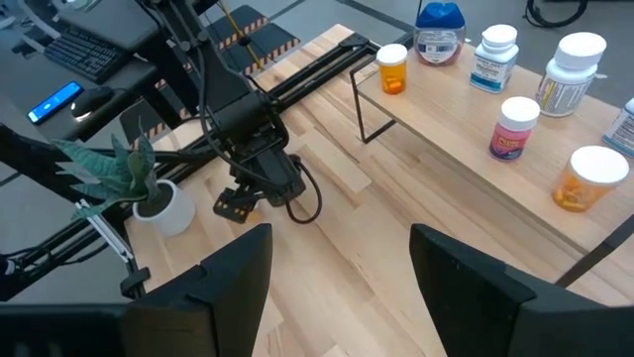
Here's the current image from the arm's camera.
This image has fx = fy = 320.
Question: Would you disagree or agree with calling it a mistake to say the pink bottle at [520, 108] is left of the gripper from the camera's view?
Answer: agree

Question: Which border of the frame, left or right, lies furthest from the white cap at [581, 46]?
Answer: left

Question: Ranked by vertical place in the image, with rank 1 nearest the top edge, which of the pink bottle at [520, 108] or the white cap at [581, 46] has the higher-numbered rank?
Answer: the pink bottle

